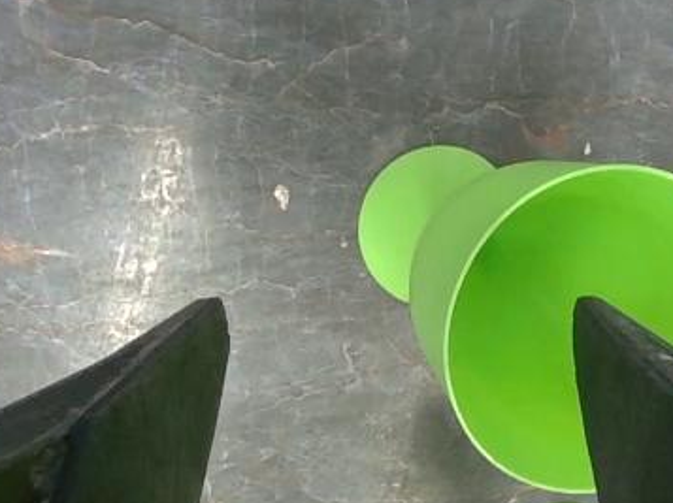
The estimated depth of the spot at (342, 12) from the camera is 12.3 inches.
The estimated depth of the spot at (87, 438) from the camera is 3.5 inches.
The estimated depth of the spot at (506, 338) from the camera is 9.9 inches.
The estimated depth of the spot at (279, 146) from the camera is 12.6 inches.
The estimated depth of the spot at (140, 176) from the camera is 12.5 inches.
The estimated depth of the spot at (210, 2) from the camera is 12.0 inches.
